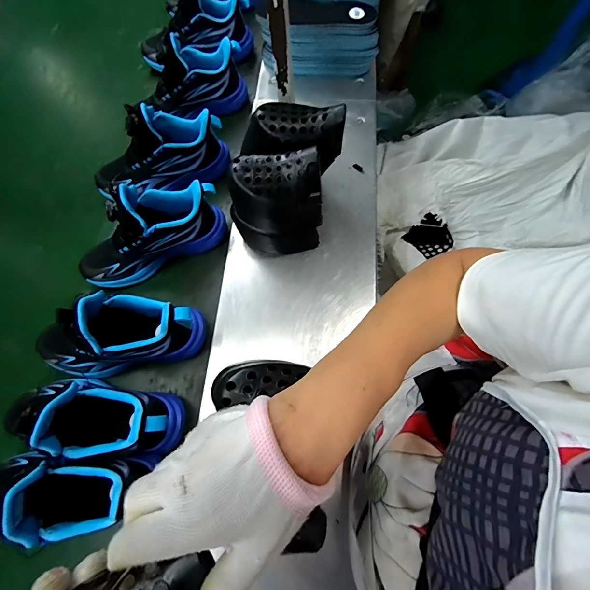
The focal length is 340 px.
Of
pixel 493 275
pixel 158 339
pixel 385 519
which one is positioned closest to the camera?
pixel 493 275

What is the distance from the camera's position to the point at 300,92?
66.8 centimetres

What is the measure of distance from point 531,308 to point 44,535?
1.603ft

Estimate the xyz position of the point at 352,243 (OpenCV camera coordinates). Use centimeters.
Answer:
(9.3, -8.3, 54.5)

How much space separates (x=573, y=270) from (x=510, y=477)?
4.99 inches

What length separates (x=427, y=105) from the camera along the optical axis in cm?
141.5

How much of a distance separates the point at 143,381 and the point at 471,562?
452 millimetres

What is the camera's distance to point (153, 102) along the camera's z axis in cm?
62.8

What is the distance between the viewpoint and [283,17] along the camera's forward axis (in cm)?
40.3

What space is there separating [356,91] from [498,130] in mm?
484

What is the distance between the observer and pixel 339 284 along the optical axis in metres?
0.52

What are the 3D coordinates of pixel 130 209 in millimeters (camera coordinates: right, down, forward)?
(-217, -113, 444)

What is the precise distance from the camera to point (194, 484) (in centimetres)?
17.6

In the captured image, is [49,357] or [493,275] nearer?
[493,275]

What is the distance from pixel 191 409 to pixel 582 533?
43.9 centimetres

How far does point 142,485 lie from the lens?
0.19 m

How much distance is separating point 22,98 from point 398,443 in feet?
3.17

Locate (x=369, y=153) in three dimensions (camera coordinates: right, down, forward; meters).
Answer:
(0.133, -0.252, 0.602)

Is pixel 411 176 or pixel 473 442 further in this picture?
pixel 411 176

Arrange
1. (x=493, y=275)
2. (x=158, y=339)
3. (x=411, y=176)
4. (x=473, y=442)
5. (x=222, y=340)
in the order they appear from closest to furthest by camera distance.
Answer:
1. (x=473, y=442)
2. (x=493, y=275)
3. (x=158, y=339)
4. (x=222, y=340)
5. (x=411, y=176)

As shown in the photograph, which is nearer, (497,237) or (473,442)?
(473,442)

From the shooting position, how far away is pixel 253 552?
17.9 centimetres

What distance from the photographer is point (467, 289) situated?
10.25 inches
